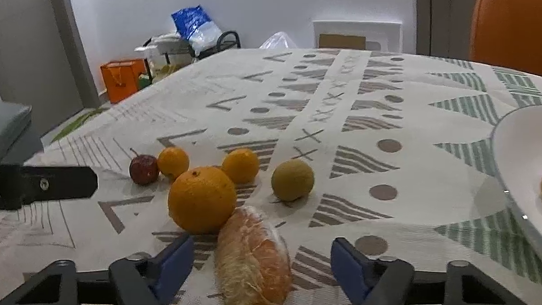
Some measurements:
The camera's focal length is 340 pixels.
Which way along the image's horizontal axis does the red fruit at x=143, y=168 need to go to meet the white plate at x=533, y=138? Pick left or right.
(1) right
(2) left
(1)
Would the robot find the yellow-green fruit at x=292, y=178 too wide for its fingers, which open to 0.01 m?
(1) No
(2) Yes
(2)
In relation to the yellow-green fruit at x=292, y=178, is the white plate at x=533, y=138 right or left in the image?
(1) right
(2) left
(1)
